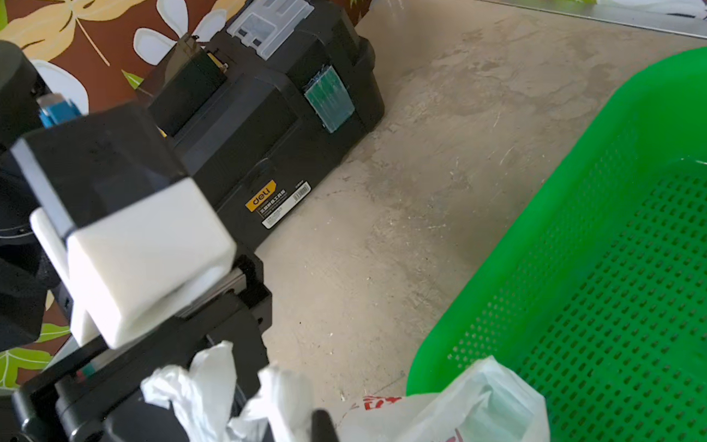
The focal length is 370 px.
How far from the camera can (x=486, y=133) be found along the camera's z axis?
0.485 metres

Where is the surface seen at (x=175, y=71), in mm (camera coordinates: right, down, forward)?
(-209, -163, 401)

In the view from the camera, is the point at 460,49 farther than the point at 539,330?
Yes

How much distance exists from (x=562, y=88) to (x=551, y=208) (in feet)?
0.717

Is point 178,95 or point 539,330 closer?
point 539,330

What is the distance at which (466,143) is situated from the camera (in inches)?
19.28

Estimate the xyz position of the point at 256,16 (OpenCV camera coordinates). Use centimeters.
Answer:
(-13.1, -25.2, 47.1)

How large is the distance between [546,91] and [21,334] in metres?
0.544

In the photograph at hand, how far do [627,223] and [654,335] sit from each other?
0.096 m

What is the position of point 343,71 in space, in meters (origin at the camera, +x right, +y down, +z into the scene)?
(-0.015, -0.169, 0.449)

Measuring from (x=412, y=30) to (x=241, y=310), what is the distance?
0.587 meters

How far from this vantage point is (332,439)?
8.1 centimetres

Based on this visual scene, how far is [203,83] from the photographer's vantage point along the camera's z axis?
420 millimetres

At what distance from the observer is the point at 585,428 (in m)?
0.330

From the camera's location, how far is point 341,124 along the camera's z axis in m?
0.501

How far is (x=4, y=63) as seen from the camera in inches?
5.00

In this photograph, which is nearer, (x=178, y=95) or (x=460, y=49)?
(x=178, y=95)

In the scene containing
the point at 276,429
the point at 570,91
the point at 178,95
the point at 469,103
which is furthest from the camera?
the point at 469,103

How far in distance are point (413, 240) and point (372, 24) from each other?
40.9cm

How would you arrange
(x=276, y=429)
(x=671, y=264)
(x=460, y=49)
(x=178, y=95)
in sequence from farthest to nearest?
(x=460, y=49)
(x=178, y=95)
(x=671, y=264)
(x=276, y=429)

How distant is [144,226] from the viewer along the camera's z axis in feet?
0.250

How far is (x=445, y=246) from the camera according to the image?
44.0cm

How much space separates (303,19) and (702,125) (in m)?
0.385
